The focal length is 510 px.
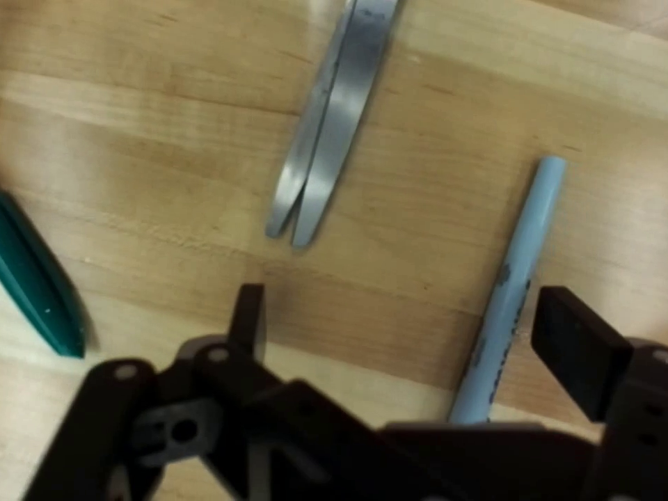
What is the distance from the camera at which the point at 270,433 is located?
0.286ft

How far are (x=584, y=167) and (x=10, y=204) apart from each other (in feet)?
0.62

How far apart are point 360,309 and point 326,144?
0.183 feet

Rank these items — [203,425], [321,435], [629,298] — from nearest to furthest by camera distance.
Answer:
[321,435], [203,425], [629,298]

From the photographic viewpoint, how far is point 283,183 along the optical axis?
162 millimetres

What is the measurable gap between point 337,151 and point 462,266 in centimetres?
5.8

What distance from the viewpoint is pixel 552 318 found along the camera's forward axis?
0.15 metres

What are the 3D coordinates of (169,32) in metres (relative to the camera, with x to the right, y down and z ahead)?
(-0.054, -0.071, 0.165)

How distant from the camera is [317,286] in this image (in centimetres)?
17.0

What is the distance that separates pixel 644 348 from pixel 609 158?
0.08 meters

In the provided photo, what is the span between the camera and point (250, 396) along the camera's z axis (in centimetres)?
9.7

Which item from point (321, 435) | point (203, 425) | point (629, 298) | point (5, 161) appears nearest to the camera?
point (321, 435)

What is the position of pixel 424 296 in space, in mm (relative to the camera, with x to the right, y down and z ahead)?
(30, 16, 174)

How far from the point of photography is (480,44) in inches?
6.86

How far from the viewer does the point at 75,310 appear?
0.16 metres

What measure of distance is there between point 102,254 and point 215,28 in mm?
83

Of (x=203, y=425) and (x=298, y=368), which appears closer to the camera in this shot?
(x=203, y=425)

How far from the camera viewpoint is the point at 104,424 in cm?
8.9

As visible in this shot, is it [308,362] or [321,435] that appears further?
[308,362]

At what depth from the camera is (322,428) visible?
85mm

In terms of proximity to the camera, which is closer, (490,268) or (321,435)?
(321,435)

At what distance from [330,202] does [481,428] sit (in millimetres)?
93

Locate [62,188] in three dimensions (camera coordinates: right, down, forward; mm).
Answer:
(-88, -20, 162)
